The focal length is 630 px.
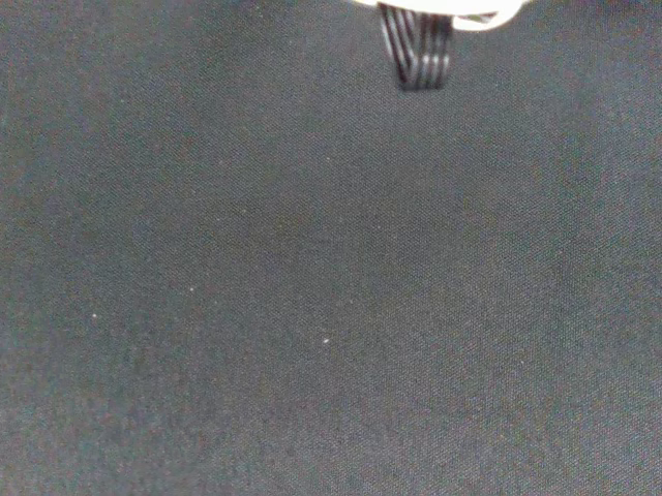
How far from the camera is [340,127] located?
0.198 metres

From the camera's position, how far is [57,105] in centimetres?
19.9

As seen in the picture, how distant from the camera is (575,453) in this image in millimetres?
188

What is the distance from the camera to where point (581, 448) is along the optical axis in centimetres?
18.8

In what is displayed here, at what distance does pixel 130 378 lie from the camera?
19.0 cm

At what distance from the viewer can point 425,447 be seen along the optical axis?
18.8cm

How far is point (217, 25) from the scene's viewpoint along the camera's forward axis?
20.2 cm

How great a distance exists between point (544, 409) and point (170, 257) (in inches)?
4.79

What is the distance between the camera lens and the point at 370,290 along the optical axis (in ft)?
0.633

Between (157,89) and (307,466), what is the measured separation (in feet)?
0.409

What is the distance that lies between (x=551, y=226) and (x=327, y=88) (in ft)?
0.269

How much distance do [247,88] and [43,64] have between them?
0.064 meters

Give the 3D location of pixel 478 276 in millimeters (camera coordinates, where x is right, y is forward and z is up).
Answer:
(44, 194, -8)

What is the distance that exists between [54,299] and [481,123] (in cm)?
14.2

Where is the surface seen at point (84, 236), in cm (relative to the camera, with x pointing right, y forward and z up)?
(-7.6, 19.4, 0.4)

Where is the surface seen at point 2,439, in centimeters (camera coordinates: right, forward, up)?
(-9.7, 18.7, -5.6)

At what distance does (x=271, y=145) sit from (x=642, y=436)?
5.60 inches

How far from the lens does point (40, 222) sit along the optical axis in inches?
7.66
